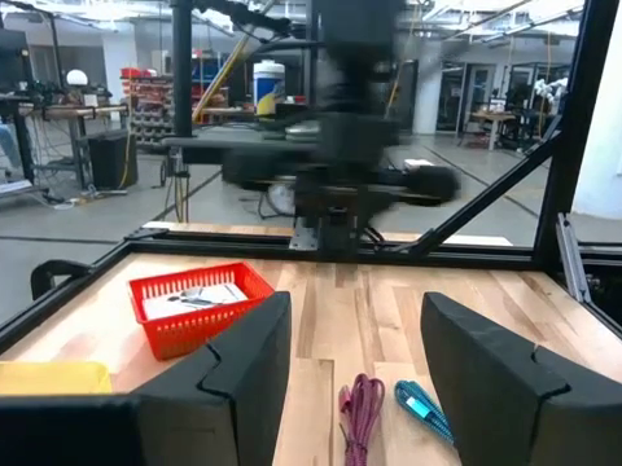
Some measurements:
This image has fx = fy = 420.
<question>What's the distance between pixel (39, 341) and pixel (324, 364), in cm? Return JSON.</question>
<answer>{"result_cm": 32.0}</answer>
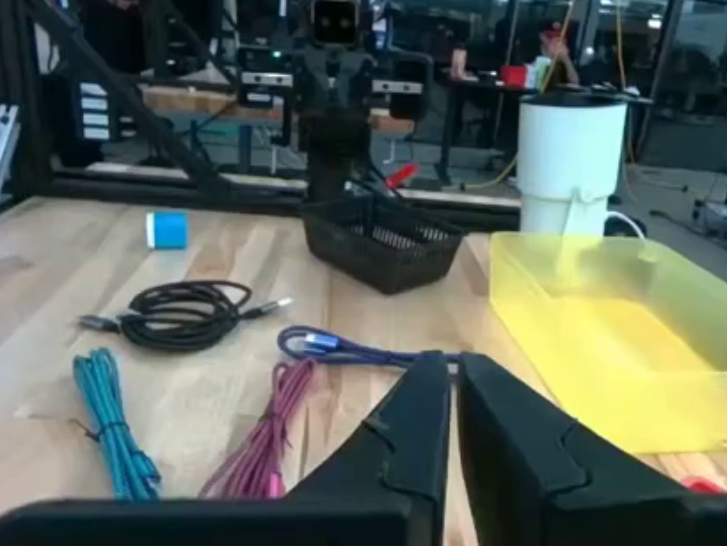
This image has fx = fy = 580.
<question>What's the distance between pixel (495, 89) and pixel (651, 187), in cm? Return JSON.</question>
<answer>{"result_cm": 154.0}</answer>
